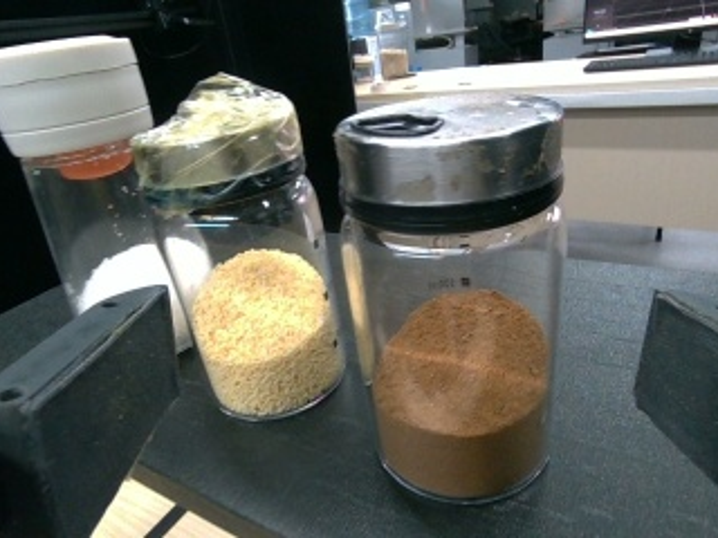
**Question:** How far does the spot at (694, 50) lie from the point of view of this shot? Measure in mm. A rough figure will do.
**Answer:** 1512 millimetres

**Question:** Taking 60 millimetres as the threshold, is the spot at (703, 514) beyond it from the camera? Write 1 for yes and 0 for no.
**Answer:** 1

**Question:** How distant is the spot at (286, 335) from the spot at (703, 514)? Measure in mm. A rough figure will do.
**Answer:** 134 millimetres

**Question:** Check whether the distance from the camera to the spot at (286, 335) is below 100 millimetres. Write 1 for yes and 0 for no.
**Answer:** 0

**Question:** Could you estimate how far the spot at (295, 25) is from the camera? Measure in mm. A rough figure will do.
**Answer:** 1327 millimetres

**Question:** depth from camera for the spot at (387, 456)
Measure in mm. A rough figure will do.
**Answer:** 154 millimetres

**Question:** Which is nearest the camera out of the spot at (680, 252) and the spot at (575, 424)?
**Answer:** the spot at (575, 424)

